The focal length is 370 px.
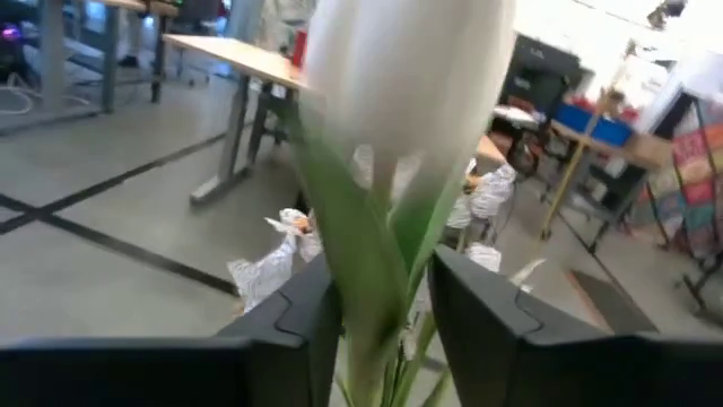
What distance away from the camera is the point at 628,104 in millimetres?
4128

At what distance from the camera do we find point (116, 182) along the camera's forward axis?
6.672 feet

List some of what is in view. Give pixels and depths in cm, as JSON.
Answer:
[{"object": "white tulip", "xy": [395, 79], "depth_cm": 7.4}, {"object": "bud", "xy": [379, 329], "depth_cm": 9.2}]

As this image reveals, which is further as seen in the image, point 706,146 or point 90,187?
point 706,146

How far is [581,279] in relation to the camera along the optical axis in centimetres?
286.4

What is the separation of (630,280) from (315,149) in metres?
3.953

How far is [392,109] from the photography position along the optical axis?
0.076 metres

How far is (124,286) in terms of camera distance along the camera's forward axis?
1.445m

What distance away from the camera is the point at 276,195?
2.489m

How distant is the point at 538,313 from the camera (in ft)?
0.218

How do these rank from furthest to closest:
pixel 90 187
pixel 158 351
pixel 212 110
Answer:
1. pixel 212 110
2. pixel 90 187
3. pixel 158 351

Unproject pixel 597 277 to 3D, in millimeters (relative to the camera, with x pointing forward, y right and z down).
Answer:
(2998, 1960, 637)

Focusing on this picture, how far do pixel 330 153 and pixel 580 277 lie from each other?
3385mm

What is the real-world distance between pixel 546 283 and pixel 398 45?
116.97 inches

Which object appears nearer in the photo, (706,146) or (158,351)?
(158,351)

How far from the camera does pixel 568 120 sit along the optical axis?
2735mm

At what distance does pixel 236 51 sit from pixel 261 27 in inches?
112.16

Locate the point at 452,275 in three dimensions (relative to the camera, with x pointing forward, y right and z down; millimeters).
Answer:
(86, 22, 18)
